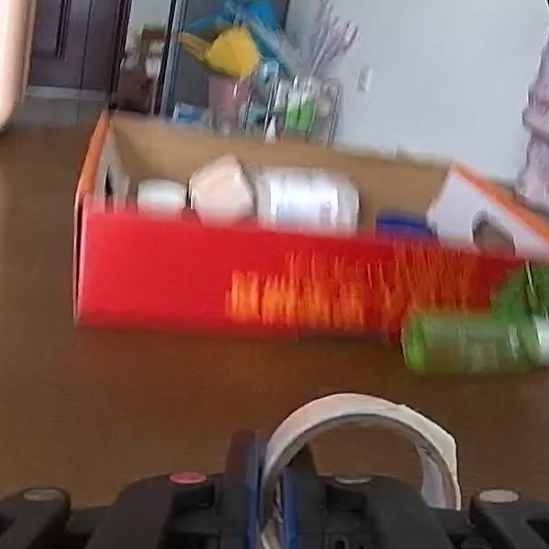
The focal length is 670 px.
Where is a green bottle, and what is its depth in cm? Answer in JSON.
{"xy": [442, 344], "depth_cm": 38.3}
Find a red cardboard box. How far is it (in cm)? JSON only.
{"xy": [168, 271], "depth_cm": 36.6}
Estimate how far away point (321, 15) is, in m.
2.58
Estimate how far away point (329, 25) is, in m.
2.48
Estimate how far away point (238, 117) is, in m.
2.69
